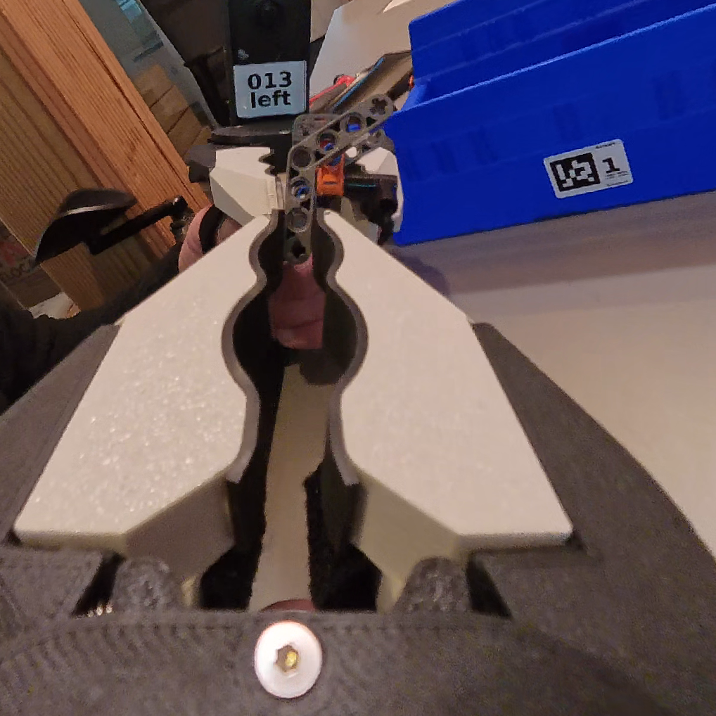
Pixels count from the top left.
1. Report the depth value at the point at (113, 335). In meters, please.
0.088m from the camera.
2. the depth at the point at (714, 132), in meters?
Maybe 0.290m.
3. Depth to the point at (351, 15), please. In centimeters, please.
Roughly 134.8cm from the viewpoint.
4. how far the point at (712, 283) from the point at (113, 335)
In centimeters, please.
They're about 27.7cm apart.
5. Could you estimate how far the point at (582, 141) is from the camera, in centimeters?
About 30.9cm.
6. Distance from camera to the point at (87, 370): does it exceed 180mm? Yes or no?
no
